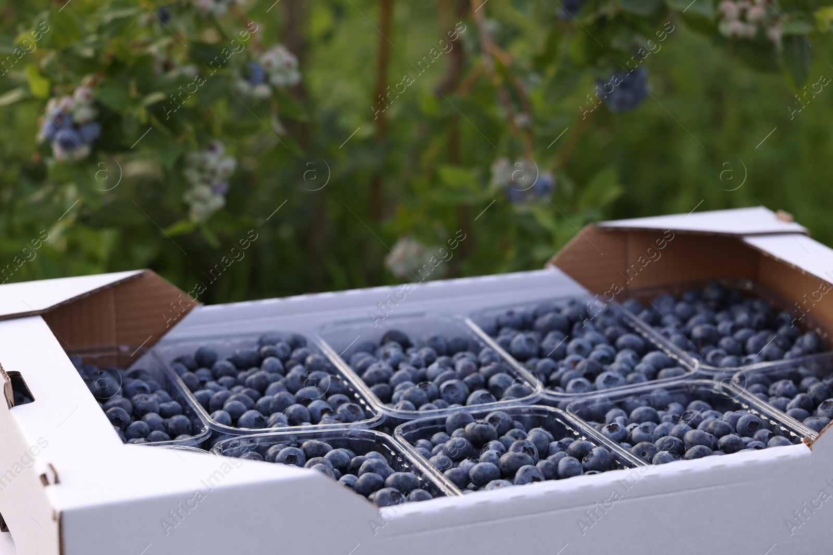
Guess how far the clear plastic container at x=345, y=441 is from the lens. [cm] A rough figure will do. Don't use digits. Answer: seventy-four centimetres
